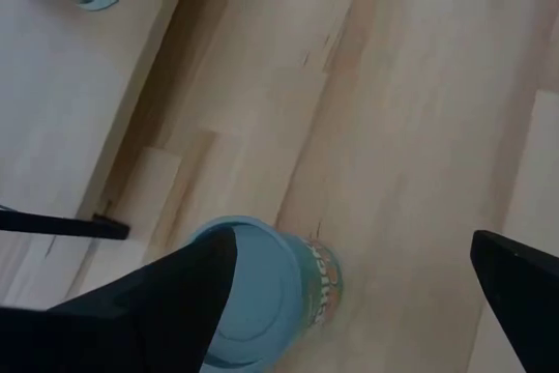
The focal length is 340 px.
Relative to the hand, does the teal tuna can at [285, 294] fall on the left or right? Left.
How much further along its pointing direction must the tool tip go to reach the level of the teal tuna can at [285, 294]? ~1.5 cm.
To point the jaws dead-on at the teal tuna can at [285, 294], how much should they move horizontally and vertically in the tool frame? 2.8 cm left, 3.0 cm down.
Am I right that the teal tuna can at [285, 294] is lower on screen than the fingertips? Yes.
